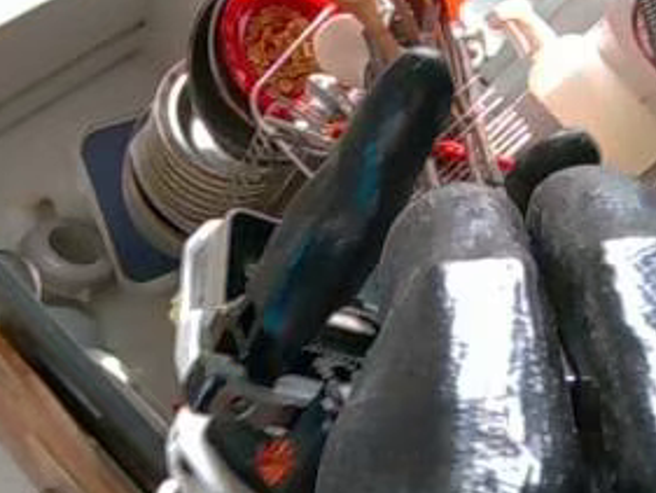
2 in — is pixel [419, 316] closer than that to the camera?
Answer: Nope.
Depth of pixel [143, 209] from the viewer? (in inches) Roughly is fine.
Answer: 44 in.
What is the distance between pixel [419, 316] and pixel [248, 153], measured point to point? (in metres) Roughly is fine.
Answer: 0.89 m.
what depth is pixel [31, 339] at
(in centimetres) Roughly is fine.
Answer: 78 cm.
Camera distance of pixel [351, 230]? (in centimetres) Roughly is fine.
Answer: 21 cm.
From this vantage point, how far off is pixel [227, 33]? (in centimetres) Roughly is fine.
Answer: 90 cm.
